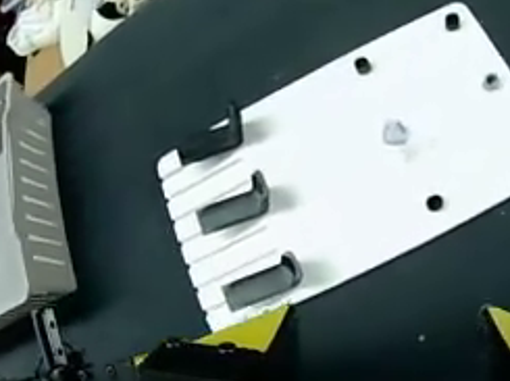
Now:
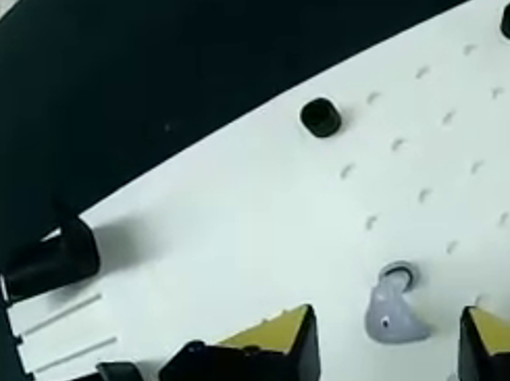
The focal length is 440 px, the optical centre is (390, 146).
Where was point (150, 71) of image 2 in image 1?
[268, 47]
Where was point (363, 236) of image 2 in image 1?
[382, 115]
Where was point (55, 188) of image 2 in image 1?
[204, 111]
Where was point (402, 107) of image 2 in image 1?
[400, 61]
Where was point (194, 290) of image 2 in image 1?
[300, 147]
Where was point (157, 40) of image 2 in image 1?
[269, 31]
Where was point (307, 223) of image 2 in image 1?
[357, 111]
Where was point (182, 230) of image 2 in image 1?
[293, 119]
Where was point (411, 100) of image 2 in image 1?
[404, 58]
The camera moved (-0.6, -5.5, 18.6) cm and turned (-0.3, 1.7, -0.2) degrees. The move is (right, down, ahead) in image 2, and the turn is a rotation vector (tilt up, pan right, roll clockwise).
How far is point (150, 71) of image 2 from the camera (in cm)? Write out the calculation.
Match in image 1: (268, 47)
Lens distortion: too large to triangulate
Estimated depth: about 18.3 cm
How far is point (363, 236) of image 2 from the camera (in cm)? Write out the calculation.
Match in image 1: (382, 115)
Lens distortion: small
With the camera's turn undone = (382, 115) rotated by (0.3, -1.7, 0.2) degrees = (369, 113)
Shift in y = 113 - 236 = -123 px
Pixels from centre = 113 - 146 = -33 px
Depth = (focal length * move down - pixels from centre * move ahead) / shift = (440 * (-5.5) - (-33) * 18.6) / (-123) = (-2420 - (-613.8)) / (-123) = -1806.2 / (-123) = 14.7 cm
